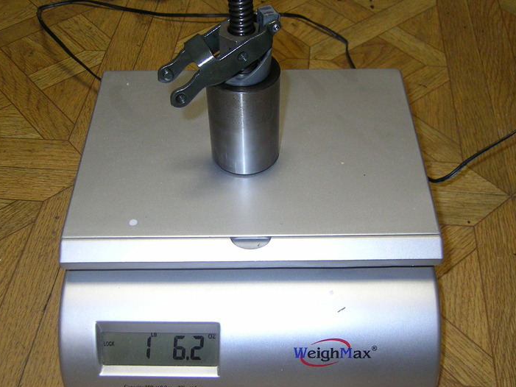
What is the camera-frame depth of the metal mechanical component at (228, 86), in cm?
35.0
